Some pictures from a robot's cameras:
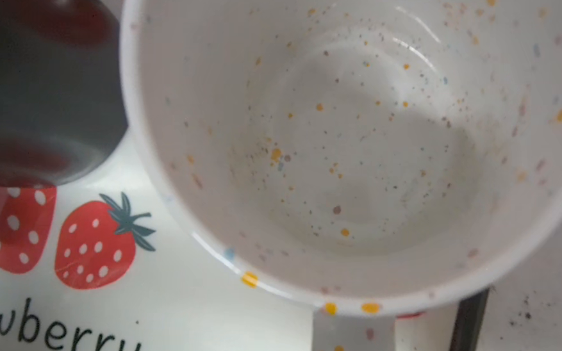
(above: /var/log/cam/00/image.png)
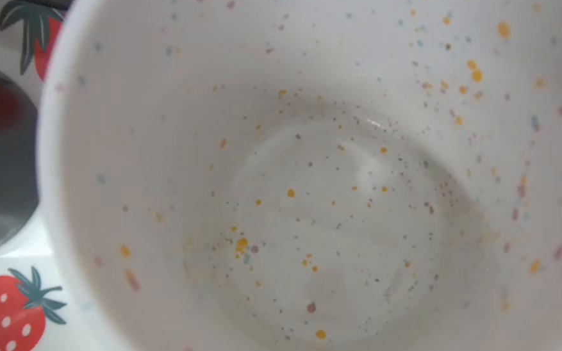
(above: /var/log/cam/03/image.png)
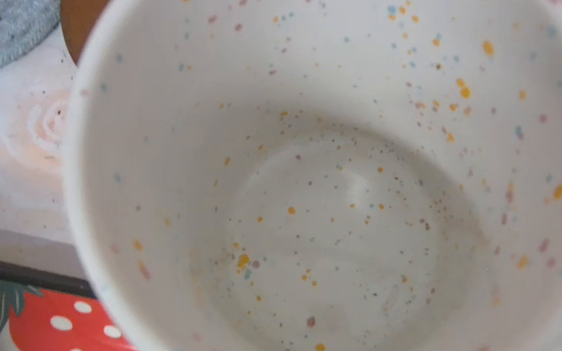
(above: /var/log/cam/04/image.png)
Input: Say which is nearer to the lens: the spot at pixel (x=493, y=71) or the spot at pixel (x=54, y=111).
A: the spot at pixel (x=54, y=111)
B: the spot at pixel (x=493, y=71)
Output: B
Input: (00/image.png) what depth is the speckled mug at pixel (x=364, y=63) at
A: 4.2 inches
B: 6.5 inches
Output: B
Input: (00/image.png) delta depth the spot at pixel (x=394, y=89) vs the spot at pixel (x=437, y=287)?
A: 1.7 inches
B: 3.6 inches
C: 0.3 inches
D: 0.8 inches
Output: B
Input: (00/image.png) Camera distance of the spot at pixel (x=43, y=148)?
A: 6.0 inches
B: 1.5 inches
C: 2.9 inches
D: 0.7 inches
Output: A
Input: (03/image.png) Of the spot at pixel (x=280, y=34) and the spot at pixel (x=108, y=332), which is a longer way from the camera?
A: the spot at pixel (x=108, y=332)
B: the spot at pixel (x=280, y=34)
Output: B
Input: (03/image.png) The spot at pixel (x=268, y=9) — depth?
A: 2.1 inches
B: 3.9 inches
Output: B
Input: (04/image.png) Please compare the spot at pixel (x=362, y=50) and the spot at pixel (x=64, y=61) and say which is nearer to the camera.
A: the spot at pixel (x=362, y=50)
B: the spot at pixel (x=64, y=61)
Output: A
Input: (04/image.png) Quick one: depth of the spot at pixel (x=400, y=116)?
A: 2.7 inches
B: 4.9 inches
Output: B
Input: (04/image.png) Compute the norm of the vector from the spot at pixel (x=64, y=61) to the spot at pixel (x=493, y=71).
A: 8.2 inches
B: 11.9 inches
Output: A
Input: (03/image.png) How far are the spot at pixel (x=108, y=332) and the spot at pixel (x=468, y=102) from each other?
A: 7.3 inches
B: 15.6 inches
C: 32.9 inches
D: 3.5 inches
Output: D
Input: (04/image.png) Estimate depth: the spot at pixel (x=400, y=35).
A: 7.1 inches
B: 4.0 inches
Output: B
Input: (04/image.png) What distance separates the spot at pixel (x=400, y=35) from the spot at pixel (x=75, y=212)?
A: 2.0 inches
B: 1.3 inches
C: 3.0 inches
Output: C
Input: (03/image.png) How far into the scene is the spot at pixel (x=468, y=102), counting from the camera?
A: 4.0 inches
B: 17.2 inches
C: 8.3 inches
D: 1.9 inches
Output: A
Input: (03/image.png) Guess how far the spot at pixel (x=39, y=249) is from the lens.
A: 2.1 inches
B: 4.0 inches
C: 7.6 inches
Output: C
